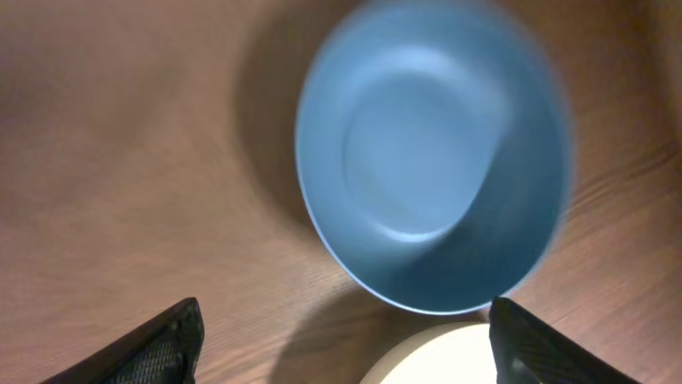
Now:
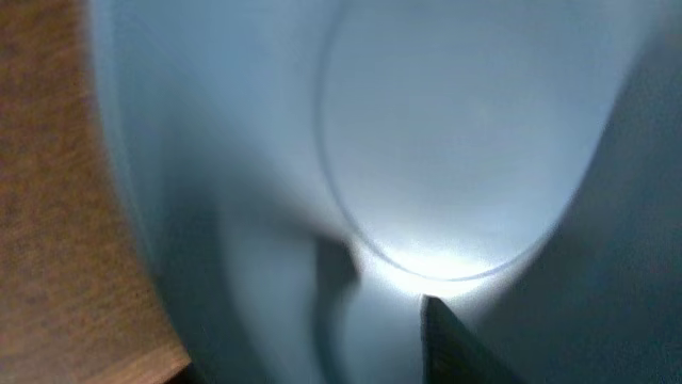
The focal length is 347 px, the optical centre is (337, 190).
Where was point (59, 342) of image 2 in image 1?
[272, 219]
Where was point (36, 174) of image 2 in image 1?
[278, 158]
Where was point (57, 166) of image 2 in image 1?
[284, 156]
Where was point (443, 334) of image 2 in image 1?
on the gripper
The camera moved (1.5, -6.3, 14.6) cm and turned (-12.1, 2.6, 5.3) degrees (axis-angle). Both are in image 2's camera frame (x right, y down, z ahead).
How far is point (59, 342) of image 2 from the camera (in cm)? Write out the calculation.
In image 1: (272, 219)
Lens distortion: small
With the camera's turn undone = (272, 219) rotated by (12.1, -2.6, -5.3) degrees = (255, 152)
Shift in x = 255 - 59 = 196 px
Pixels from centre = 255 - 337 = -82 px
Depth = (focal length · move right - pixels from centre · move ahead) / shift = (347 · 1.5 - (-82) · 14.6) / 196 = (520.5 - (-1197.2)) / 196 = 1717.7 / 196 = 8.8 cm
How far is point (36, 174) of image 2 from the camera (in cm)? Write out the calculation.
In image 1: (278, 158)
Lens distortion: small
With the camera's turn undone = (278, 158) rotated by (12.1, -2.6, -5.3) degrees = (252, 88)
Shift in x = 252 - 36 = 216 px
Pixels from centre = 252 - 337 = -85 px
Depth = (focal length · move right - pixels from centre · move ahead) / shift = (347 · 1.5 - (-85) · 14.6) / 216 = (520.5 - (-1241)) / 216 = 1761.5 / 216 = 8.2 cm
